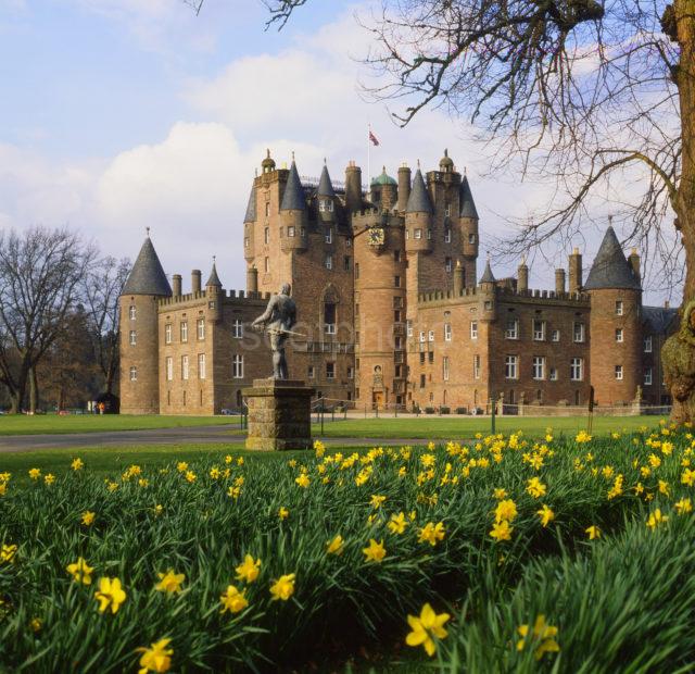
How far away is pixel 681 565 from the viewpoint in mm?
4664

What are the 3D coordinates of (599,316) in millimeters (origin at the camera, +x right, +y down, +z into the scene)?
(20122, -1601, 71188)

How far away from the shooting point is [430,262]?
76.7 metres

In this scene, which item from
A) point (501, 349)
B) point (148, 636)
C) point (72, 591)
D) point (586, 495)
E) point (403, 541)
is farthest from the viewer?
point (501, 349)

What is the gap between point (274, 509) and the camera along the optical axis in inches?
256

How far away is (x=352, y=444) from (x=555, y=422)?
21930mm

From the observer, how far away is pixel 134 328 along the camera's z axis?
74812 millimetres

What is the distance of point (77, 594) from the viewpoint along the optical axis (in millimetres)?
4191

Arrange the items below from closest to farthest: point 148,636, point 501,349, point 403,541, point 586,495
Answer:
1. point 148,636
2. point 403,541
3. point 586,495
4. point 501,349

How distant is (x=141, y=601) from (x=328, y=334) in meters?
71.7

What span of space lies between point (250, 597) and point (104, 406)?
72.8 m

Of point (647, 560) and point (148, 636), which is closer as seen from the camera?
point (148, 636)

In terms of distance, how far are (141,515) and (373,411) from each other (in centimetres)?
6543

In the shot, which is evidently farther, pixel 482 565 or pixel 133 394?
pixel 133 394

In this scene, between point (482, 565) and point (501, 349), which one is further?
point (501, 349)

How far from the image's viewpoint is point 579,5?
45.5 feet

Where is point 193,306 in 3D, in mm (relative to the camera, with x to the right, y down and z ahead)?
(-12311, -2480, 71562)

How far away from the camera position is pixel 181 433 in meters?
31.2

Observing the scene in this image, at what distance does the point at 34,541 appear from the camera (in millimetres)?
5922

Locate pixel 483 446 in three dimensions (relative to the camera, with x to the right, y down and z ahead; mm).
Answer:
(1737, 1391, 11383)

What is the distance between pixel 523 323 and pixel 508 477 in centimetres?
6290

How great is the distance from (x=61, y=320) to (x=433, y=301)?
95.6ft

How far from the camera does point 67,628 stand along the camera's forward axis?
3699 millimetres
